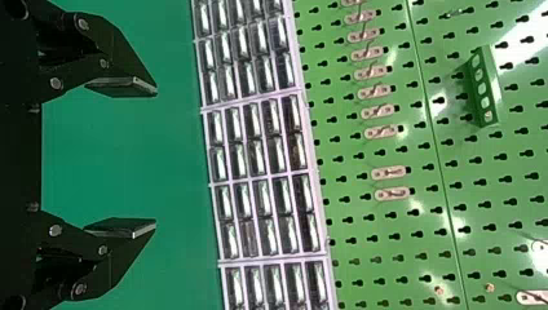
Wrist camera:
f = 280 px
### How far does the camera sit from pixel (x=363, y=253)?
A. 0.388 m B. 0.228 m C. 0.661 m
C.

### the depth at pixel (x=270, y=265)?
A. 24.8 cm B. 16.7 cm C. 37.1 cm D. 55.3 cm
D.

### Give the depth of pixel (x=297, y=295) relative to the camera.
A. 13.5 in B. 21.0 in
B.

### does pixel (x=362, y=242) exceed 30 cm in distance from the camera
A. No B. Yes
B.

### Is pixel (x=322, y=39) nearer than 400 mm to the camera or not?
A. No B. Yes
A.

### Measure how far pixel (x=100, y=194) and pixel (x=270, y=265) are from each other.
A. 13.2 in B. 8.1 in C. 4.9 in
A.

